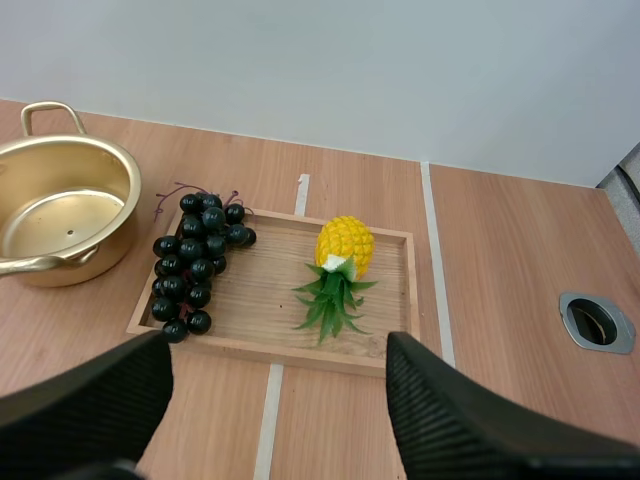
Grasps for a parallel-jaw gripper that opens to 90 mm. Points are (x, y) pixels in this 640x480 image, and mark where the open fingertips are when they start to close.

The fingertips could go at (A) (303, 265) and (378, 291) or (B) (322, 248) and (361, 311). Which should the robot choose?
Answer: A

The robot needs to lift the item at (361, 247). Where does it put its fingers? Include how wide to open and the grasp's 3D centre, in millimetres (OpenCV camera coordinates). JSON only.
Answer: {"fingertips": [[300, 263], [383, 289]], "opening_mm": 83, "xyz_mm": [18, 31, 375]}

